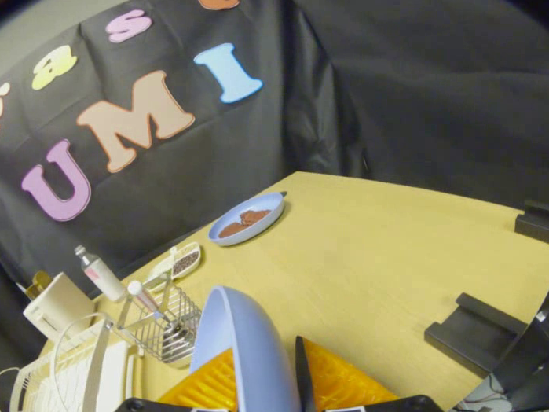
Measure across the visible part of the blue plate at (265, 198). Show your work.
Real size ≈ 21.2 cm
Edges: (212, 241), (283, 198)
Apparent size = √((283 − 212)² + (241 − 198)²) = 83 px
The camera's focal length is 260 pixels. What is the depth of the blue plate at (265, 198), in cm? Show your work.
Distance from the camera = focal length × real size / apparent size = 260 × 21.2 / 83 = 66.4 cm
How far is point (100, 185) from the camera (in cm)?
78.0
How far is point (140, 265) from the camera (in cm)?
94.4
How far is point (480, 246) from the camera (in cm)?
25.4
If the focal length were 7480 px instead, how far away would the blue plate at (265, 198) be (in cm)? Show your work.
Distance from the camera = focal length × real size / apparent size = 7480 × 21.2 / 83 = 1910.6 cm
